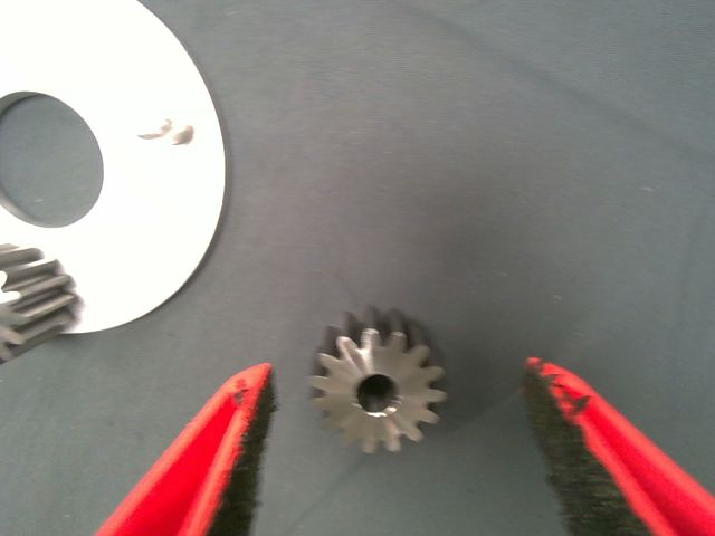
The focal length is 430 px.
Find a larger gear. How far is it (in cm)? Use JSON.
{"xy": [378, 396], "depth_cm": 16.3}
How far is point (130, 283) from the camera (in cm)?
17.3
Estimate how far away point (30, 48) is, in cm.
15.4
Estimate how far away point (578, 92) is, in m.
0.166
